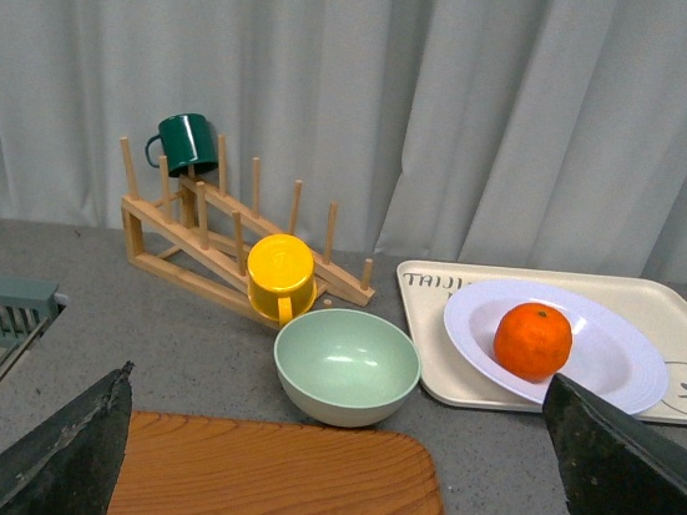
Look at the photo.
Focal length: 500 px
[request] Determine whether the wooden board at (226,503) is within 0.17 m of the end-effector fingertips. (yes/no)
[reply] No
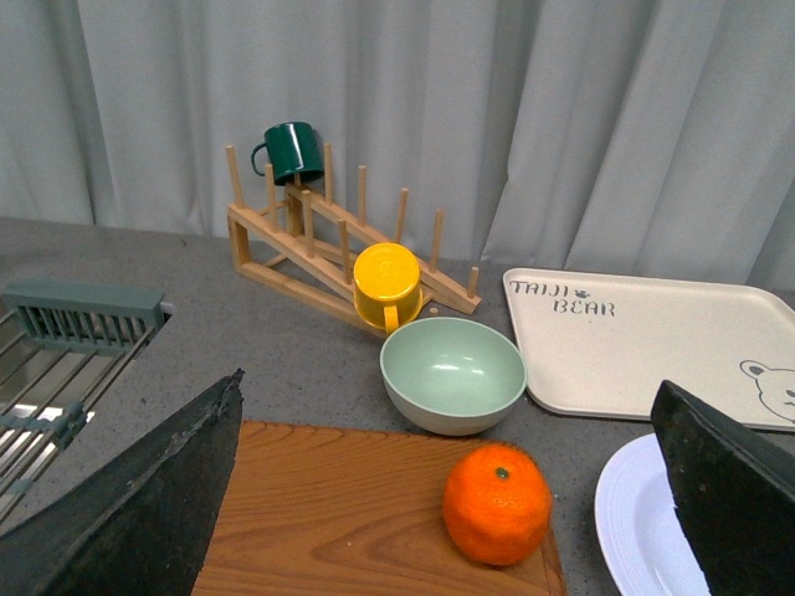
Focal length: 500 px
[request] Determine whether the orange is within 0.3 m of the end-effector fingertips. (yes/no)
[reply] Yes
